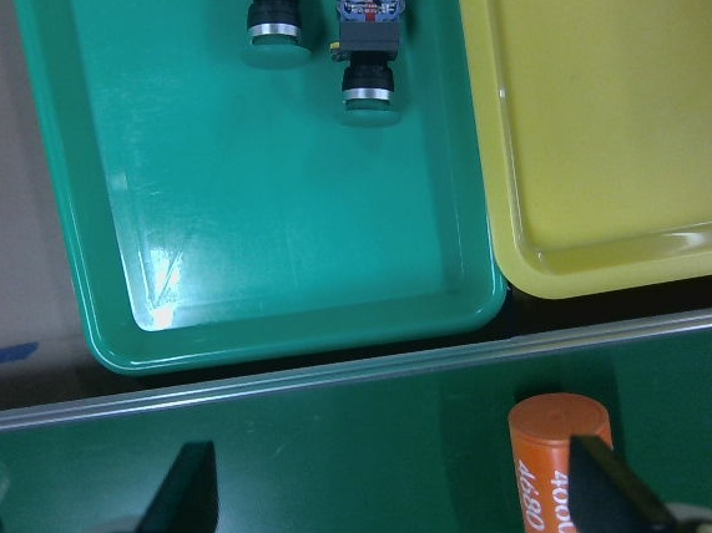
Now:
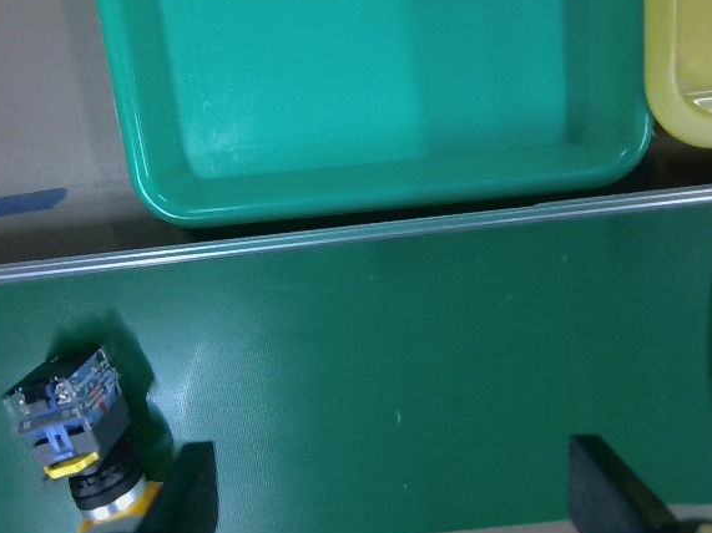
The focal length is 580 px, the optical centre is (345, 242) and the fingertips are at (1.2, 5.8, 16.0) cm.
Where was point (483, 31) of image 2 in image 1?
[371, 205]
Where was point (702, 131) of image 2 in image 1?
[541, 284]
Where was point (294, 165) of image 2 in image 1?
[222, 317]
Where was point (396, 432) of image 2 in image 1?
out of view
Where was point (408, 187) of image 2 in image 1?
[310, 337]
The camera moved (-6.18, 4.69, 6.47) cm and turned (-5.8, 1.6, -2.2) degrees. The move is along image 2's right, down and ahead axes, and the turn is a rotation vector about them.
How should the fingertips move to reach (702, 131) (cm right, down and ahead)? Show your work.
Match in image 1: (541, 284)
Lens distortion: small
Without the rotation = (541, 284) rotated by (5.8, -1.6, 2.2) degrees = (522, 232)
Disparity in x = 522 - 702 = -180 px
Pixels from centre = 522 - 345 = 177 px
Depth = (focal length * move right - pixels from centre * move ahead) / disparity = (580 * (-6.18) - 177 * 6.47) / (-180) = (-3584.4 - 1145.19) / (-180) = -4729.59 / (-180) = 26.3 cm
Right of the camera = (x - centre x) * depth / focal length = (702 - 345) * 26.3 / 580 = 16.2 cm
Down from the camera = (y - centre y) * depth / focal length = (131 - 242) * 26.3 / 580 = -5.0 cm
Offset = (right, down, depth) - fingertips = (16.2, -5.0, 26.3) - (1.2, 5.8, 16.0) = (15.0, -10.8, 10.3) cm
Is that point where the fingertips would close? no
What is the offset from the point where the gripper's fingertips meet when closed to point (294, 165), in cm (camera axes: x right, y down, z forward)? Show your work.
Match in image 1: (222, 317)
Lens distortion: small
Without the rotation = (222, 317) rotated by (5.8, -1.6, 2.2) degrees = (204, 253)
Disparity in x = 204 - 294 = -90 px
Pixels from centre = 204 - 345 = -141 px
Depth = (focal length * move right - pixels from centre * move ahead) / disparity = (580 * (-6.18) - (-141) * 6.47) / (-90) = (-3584.4 - (-912.27)) / (-90) = -2672.13 / (-90) = 29.7 cm
Right of the camera = (x - centre x) * depth / focal length = (294 - 345) * 29.7 / 580 = -2.6 cm
Down from the camera = (y - centre y) * depth / focal length = (165 - 242) * 29.7 / 580 = -3.9 cm
Offset = (right, down, depth) - fingertips = (-2.6, -3.9, 29.7) - (1.2, 5.8, 16.0) = (-3.8, -9.7, 13.7) cm
Is that point where the fingertips would close? no
